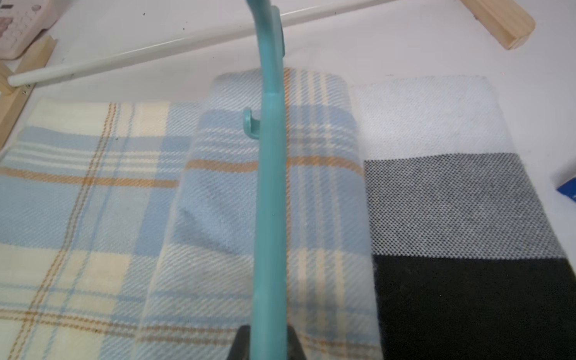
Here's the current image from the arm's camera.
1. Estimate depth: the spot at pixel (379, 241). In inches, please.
7.4 inches
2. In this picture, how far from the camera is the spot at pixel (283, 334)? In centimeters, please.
7.5 centimeters
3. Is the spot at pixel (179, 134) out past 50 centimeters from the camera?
nope
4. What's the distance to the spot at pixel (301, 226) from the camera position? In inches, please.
6.4 inches
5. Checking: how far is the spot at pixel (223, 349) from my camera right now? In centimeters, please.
13.1 centimeters
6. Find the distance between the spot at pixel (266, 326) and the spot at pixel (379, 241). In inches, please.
5.3 inches
